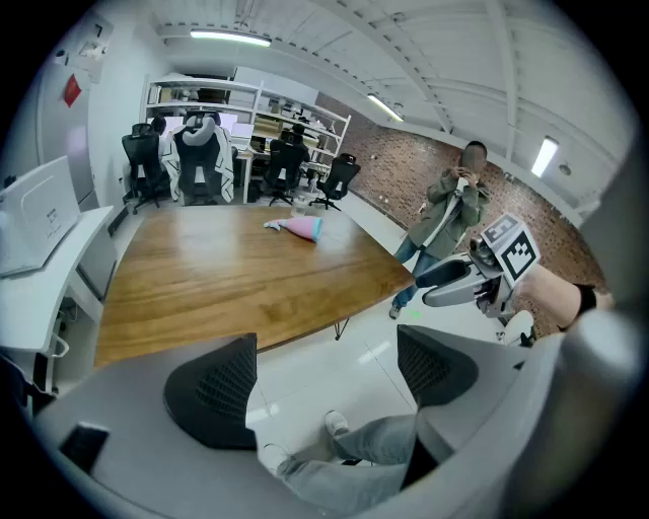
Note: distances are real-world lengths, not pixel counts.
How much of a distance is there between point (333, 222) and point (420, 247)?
78.8 cm

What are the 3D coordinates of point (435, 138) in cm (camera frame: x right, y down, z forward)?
(257.8, -278.8, 258.8)

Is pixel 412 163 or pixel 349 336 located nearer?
pixel 349 336

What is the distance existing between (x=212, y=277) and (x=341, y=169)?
2.443 metres

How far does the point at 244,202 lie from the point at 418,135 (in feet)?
14.140

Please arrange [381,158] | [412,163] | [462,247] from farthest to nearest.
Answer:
[381,158] → [412,163] → [462,247]

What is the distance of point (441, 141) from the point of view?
2.519 metres

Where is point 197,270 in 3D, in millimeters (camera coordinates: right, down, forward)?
(-314, 33, 311)

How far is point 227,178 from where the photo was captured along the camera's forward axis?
4.068 ft

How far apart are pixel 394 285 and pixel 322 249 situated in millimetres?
296

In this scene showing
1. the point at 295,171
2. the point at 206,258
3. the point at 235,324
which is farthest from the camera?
the point at 295,171

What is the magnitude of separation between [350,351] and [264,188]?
263.5 centimetres

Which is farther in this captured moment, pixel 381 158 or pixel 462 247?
pixel 381 158

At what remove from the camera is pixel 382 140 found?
3661 millimetres

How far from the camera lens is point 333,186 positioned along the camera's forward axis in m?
2.399

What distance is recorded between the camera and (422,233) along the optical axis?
1.048 metres

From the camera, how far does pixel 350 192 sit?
4791 mm

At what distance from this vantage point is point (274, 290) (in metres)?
0.353

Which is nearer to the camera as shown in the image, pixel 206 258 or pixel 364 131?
pixel 206 258

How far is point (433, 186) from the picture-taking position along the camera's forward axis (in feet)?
3.084

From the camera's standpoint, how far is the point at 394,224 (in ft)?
12.584

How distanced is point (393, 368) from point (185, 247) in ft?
4.445

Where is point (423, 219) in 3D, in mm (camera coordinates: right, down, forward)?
(763, -293, 1062)
